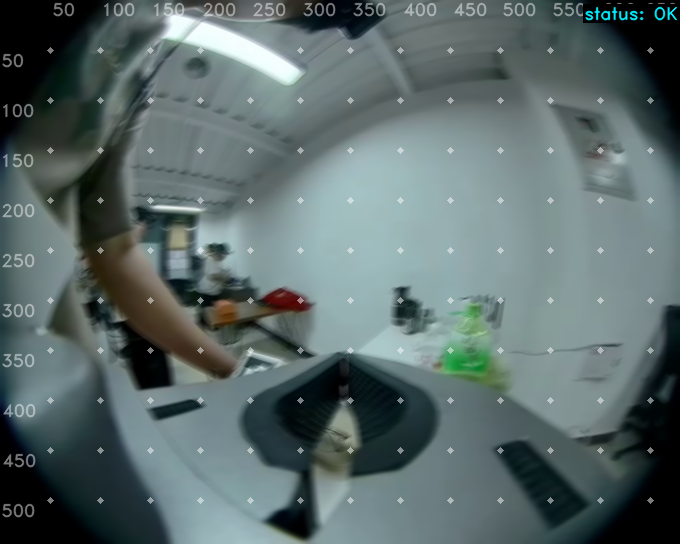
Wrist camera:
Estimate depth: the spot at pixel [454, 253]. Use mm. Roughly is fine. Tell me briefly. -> 896 millimeters.
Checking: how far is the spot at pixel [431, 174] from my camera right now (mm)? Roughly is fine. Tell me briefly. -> The camera is 932 millimeters from the spot at pixel [431, 174].
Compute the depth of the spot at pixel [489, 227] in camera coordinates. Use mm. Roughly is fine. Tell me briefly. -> Looks like 755 millimeters.
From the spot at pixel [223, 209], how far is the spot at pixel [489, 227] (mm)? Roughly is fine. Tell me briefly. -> About 5453 millimeters, straight-line.
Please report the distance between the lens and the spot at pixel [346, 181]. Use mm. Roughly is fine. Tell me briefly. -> Maybe 1360 millimeters.
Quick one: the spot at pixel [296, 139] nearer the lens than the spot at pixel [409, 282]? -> Nope
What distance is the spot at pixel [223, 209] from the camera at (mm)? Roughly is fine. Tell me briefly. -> Somewhere near 3724 millimeters.
